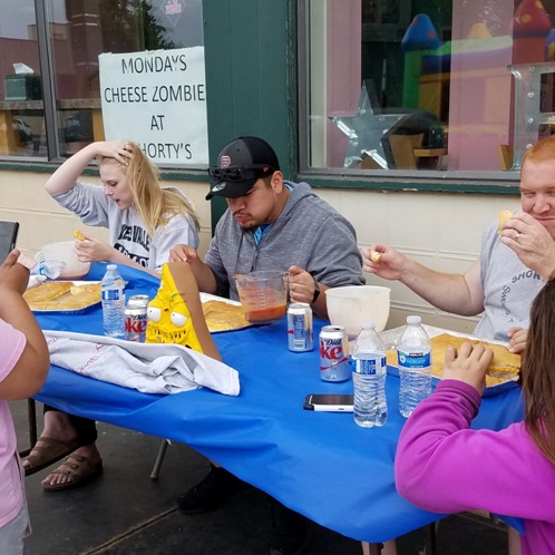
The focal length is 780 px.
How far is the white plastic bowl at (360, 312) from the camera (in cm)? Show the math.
Opposite edges: (326, 309), (389, 309)
True size ≈ 19.2 cm
Size in the image = 389 - 326 = 63 px
Distance = focal length * true size / size in the image = 780 * 19.2 / 63 = 237.7 cm
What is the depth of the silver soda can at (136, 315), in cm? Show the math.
Opposite edges: (138, 294), (133, 341)
True size ≈ 15.3 cm
Size in the image = sqrt((138 - 133)^2 + (341 - 294)^2) = 47 px
Distance = focal length * true size / size in the image = 780 * 15.3 / 47 = 253.9 cm
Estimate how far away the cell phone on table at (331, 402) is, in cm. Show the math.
Opposite edges: (303, 403), (353, 403)
True size ≈ 12.3 cm
Size in the image = 353 - 303 = 50 px
Distance = focal length * true size / size in the image = 780 * 12.3 / 50 = 191.9 cm
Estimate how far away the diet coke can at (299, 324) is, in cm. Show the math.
Opposite edges: (299, 302), (300, 352)
True size ≈ 15.4 cm
Size in the image = sqrt((300 - 299)^2 + (352 - 302)^2) = 50 px
Distance = focal length * true size / size in the image = 780 * 15.4 / 50 = 240.2 cm
